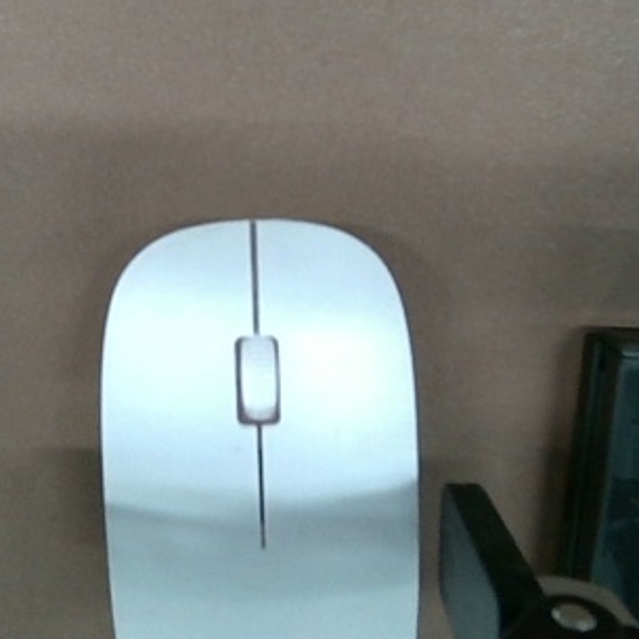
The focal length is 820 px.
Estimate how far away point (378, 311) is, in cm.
14.2
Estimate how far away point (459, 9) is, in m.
0.153
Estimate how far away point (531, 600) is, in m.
0.114
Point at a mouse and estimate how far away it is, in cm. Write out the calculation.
Position in the image: (256, 365)
Opposite edges: (103, 469), (417, 469)
Size in pixels = 417 - 103 = 314 px
True size ~ 5.5 cm
Depth = focal length * true size / size in pixels = 820 * 5.5 / 314 = 14.4 cm
